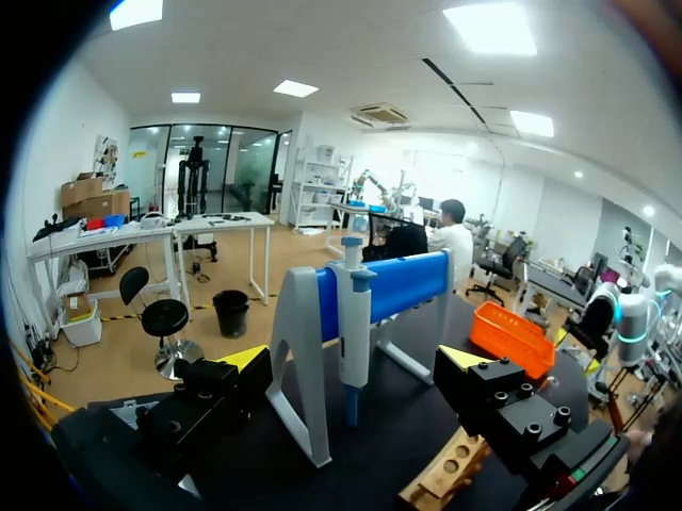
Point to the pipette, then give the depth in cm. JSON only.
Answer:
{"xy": [352, 320], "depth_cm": 19.2}

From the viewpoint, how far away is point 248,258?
109.80 inches

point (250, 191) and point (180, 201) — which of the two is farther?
point (250, 191)

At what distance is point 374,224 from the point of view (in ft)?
5.192

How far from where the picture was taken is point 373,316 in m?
0.248

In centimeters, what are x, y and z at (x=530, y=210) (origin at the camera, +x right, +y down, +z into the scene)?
(383.5, -122.0, 365.8)

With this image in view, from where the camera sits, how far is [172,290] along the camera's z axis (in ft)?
4.114

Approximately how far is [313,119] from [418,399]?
5088 mm

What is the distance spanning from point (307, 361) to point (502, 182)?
5.526 metres

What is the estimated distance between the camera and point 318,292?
0.625 ft

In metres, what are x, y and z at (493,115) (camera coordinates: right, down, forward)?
(1.997, -2.136, 2.182)

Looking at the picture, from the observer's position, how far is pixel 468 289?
9.466ft

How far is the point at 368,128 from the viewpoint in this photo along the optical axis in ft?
14.924

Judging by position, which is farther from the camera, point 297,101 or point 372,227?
point 297,101

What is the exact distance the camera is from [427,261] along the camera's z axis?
31.7 cm

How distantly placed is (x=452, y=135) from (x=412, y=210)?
255.9 cm

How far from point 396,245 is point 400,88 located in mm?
2450

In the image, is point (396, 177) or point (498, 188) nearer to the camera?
point (498, 188)
